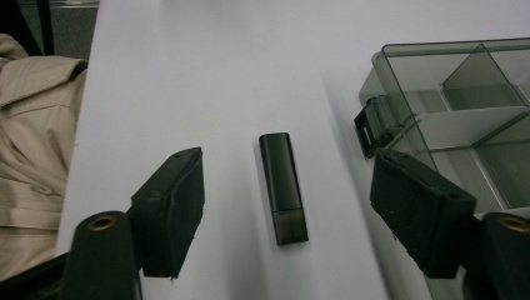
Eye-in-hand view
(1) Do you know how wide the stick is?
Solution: 1.6 centimeters
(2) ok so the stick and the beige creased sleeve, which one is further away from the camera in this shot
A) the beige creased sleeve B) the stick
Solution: A) the beige creased sleeve
